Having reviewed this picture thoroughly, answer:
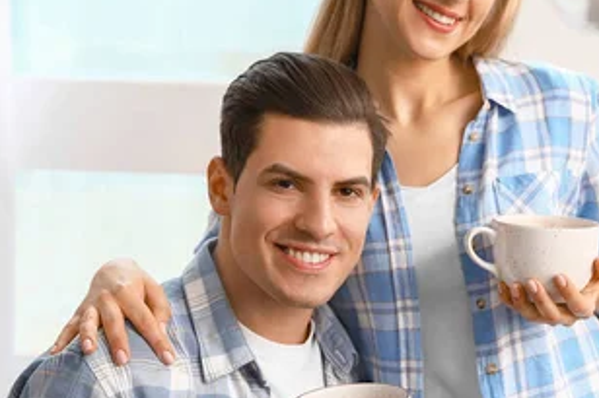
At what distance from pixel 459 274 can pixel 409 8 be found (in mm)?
289

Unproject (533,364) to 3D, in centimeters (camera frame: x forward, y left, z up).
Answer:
(138, -25, -18)

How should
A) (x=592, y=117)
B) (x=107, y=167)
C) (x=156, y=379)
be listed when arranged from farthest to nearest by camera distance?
1. (x=107, y=167)
2. (x=592, y=117)
3. (x=156, y=379)

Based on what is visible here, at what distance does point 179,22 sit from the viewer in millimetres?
2146

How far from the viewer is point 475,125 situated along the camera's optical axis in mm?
1414

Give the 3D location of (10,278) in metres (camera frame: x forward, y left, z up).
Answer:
(2.01, 0.44, -0.12)

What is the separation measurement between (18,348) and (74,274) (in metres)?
0.16

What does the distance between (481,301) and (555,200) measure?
158 millimetres

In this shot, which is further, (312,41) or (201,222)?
(201,222)

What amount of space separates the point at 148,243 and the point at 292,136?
41.1 inches

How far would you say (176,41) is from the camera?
215 cm

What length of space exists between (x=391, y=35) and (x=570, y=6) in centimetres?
59

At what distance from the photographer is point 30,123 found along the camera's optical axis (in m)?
2.11

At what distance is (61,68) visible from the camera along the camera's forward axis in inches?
85.5

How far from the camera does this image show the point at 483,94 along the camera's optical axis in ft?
4.74

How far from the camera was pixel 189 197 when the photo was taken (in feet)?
7.27

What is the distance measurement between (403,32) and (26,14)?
3.25 ft

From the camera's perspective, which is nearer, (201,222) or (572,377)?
(572,377)

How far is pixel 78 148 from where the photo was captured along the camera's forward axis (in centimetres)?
210

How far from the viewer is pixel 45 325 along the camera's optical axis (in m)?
2.25

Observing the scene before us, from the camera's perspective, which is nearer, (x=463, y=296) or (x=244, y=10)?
(x=463, y=296)

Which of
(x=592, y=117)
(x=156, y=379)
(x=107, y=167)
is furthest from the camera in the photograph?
(x=107, y=167)

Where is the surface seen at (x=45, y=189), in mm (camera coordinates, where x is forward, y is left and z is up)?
(2230, 429, 16)
